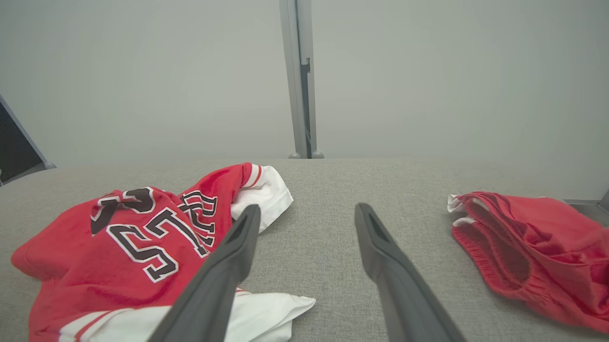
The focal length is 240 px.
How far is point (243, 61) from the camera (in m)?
0.616
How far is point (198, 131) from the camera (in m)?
0.734
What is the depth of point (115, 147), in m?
0.796
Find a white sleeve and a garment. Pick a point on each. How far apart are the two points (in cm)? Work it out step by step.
White sleeve: pixel (267, 194), depth ~ 27.8 cm
Garment: pixel (535, 246), depth ~ 16.5 cm
Offset in the image plane ~ 21.7 cm
Depth offset = 27.8 - 16.5 = 11.3 cm
Total distance = sqrt(offset in the image plane**2 + depth offset**2) = sqrt(21.7**2 + 11.3**2) = 24.5 cm
